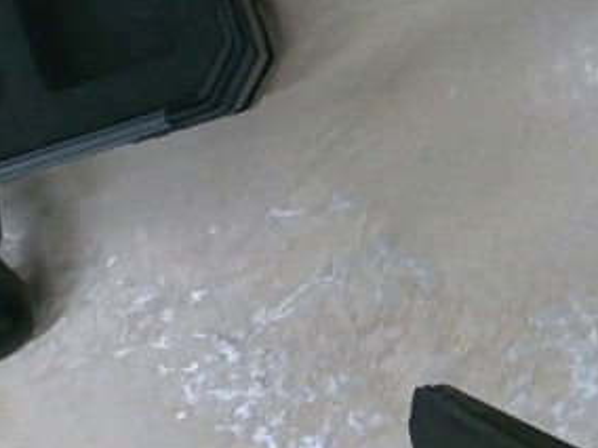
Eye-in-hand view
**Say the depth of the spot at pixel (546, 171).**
266 millimetres

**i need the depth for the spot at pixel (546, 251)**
270 millimetres

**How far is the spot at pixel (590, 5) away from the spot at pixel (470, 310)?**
91 millimetres

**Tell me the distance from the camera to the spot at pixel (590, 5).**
256 millimetres

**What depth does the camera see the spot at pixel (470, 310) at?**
276 millimetres

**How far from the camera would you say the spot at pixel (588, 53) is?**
259 millimetres

